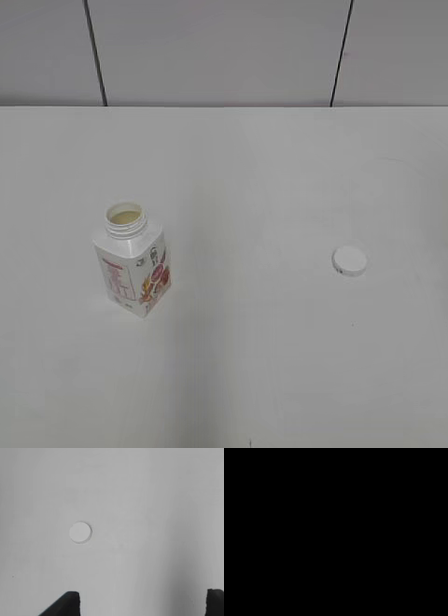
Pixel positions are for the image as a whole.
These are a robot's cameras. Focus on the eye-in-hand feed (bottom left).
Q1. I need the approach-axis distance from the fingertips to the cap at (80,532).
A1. 352 mm

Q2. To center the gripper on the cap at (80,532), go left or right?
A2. left

